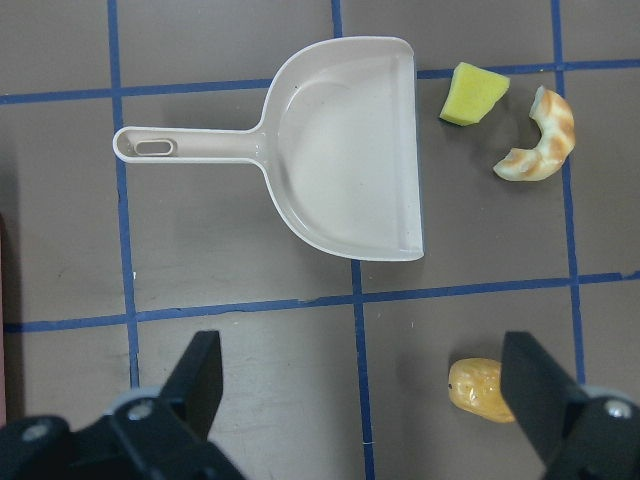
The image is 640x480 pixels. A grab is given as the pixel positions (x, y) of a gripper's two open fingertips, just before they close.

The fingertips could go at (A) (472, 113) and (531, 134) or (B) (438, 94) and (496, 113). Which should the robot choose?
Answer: B

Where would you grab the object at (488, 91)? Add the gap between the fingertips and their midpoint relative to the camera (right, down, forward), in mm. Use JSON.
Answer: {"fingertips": [[439, 74], [490, 122]], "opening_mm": 79, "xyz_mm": [158, -158, 521]}

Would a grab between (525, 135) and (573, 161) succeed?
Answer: Yes

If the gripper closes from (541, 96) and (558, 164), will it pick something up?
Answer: No

